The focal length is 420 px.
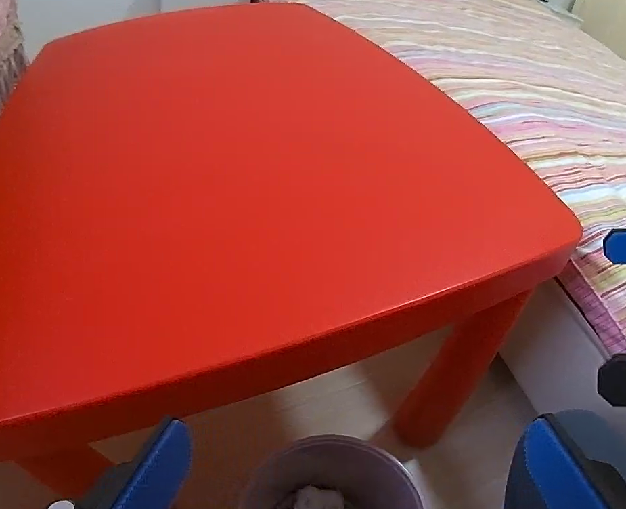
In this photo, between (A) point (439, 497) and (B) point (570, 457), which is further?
(A) point (439, 497)

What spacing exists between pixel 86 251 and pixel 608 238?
30.8 cm

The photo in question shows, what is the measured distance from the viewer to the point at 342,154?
34.3 centimetres

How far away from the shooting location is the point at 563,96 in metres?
0.751

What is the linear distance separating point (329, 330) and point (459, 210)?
6.07 inches

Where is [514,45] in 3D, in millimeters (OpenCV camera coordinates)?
(563, -635, 1012)

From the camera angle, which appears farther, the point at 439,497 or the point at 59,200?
the point at 439,497

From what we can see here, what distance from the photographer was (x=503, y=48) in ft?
3.127

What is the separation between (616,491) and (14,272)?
1.051 feet

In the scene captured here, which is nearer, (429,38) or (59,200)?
(59,200)

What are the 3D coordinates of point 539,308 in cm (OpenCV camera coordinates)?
(33.0, 7.2, 54.4)

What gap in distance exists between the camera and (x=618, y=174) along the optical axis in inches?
21.50

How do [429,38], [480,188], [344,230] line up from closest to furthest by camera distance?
[344,230], [480,188], [429,38]

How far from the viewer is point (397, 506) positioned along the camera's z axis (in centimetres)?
43.1

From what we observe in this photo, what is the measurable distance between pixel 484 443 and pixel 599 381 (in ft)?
2.118

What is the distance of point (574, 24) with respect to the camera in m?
1.997

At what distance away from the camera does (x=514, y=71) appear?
0.793 metres

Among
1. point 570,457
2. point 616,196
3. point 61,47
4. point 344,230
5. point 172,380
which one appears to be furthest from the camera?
point 61,47

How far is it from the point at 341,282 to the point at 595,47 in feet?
6.704

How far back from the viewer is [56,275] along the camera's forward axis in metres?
0.233

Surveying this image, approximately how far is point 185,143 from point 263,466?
1.100ft

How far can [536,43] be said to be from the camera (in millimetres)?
1132

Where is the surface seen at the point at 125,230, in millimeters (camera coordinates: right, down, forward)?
(-128, -19, 264)
